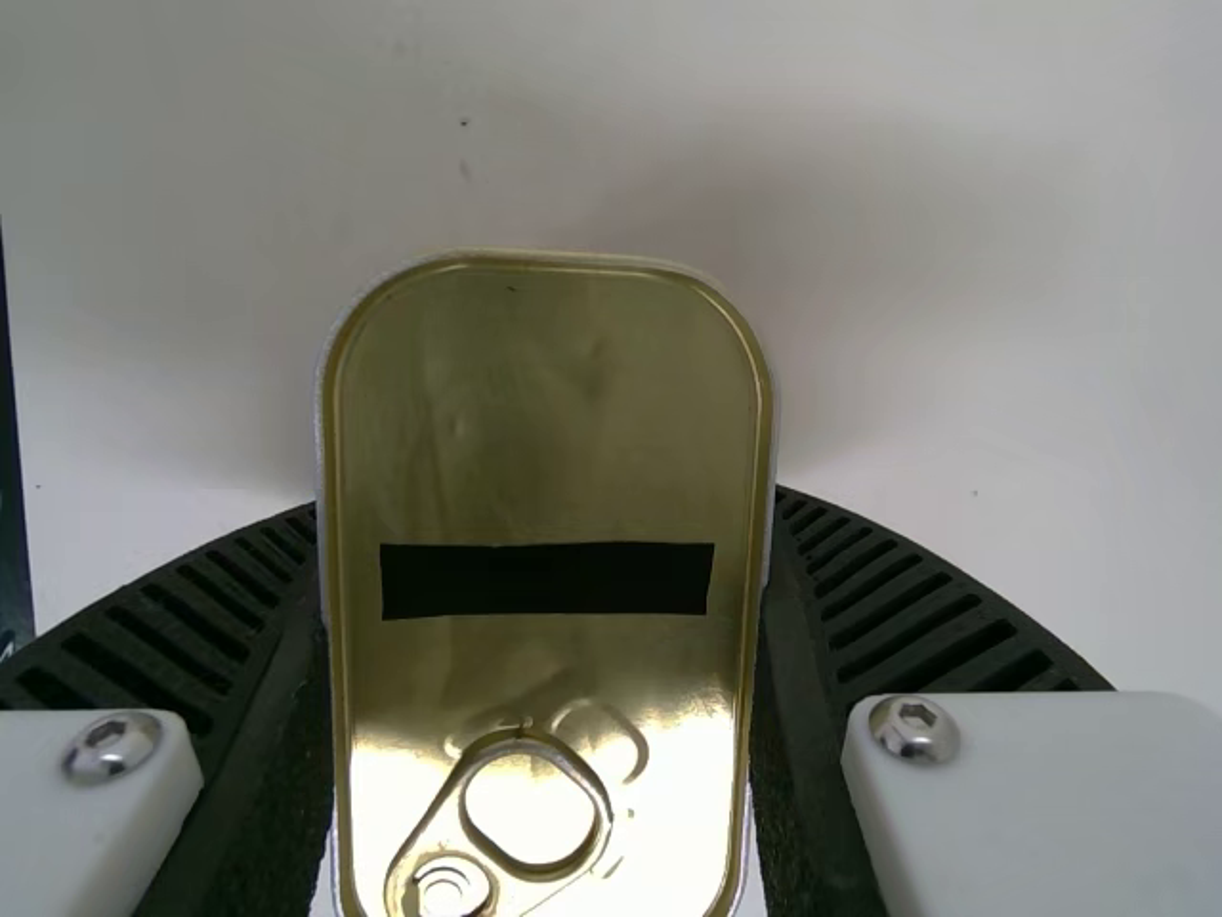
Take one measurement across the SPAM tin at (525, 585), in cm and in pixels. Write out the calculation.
True size ≈ 5.5 cm
Edges: (321, 585), (764, 585)
Size in the image = 764 - 321 = 443 px
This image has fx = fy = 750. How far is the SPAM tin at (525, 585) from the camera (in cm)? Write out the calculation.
Distance = focal length * true size / size in the image = 750 * 5.5 / 443 = 9.3 cm
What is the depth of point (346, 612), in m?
0.091
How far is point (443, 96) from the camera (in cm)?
13.8
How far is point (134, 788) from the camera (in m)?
0.058
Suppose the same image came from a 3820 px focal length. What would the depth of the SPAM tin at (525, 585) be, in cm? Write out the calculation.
Distance = focal length * true size / size in the image = 3820 * 5.5 / 443 = 47.4 cm
